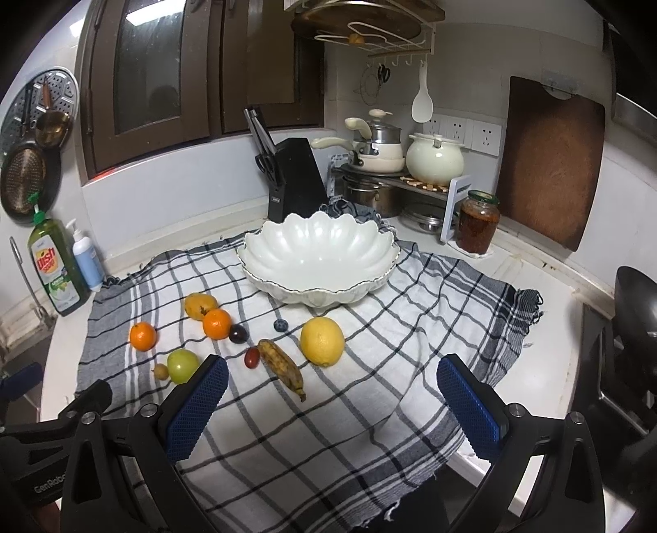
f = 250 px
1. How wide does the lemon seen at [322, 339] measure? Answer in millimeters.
53 mm
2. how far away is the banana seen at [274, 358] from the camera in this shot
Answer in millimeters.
286 mm
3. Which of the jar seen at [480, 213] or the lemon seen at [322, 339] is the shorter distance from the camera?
the lemon
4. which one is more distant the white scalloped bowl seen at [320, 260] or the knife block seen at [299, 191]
the knife block
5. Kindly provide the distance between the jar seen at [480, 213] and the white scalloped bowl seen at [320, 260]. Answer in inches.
15.0 in
